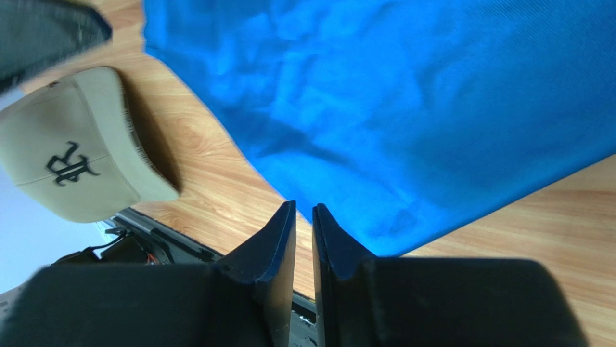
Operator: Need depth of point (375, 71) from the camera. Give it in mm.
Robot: Roughly 149 mm from the viewpoint.
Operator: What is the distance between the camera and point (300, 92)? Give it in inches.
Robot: 7.2 in, roughly.
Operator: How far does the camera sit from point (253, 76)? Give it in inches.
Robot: 7.8 in.
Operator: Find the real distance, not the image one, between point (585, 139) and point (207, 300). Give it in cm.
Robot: It's about 14.0 cm.
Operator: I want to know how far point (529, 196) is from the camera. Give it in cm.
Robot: Roughly 13.5 cm.
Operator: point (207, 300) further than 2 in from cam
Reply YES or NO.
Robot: NO
